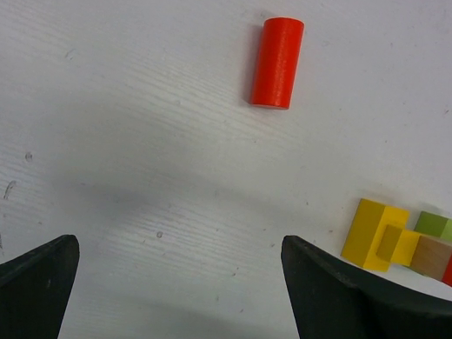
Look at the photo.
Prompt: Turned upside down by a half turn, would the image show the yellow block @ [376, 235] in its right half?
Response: no

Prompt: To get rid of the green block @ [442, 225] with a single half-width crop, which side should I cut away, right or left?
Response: right

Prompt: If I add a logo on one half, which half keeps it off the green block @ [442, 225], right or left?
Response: left

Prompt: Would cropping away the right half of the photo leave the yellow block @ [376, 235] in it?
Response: no

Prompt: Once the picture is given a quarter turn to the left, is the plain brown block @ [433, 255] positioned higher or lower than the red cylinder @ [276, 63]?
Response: higher

